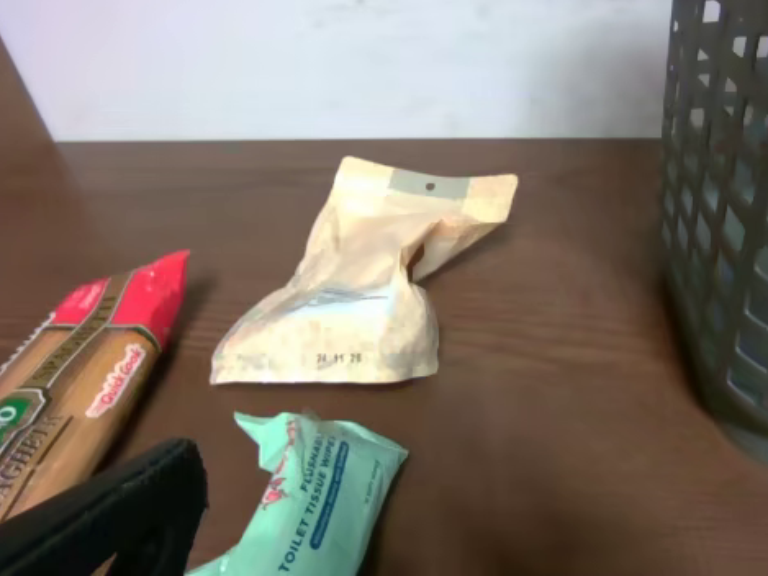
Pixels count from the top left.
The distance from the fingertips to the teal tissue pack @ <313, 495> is 14 cm.
